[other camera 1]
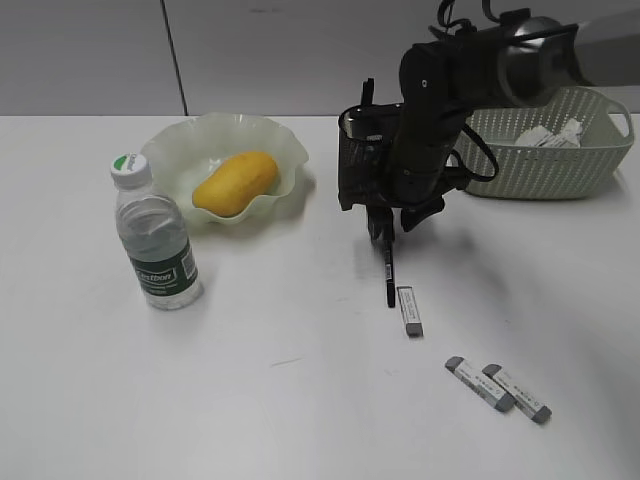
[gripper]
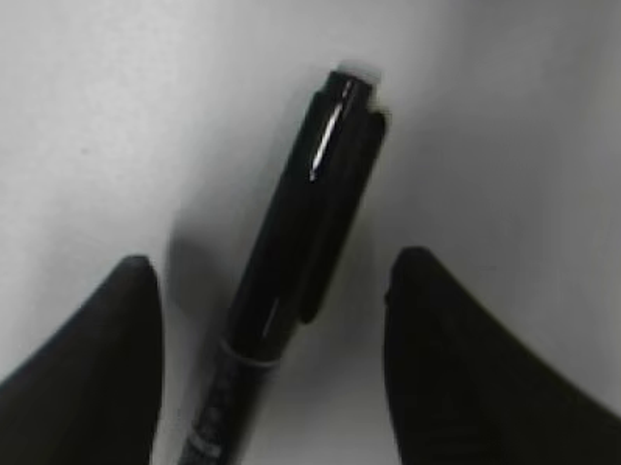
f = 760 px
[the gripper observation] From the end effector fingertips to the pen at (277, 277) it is 0.3 inches.
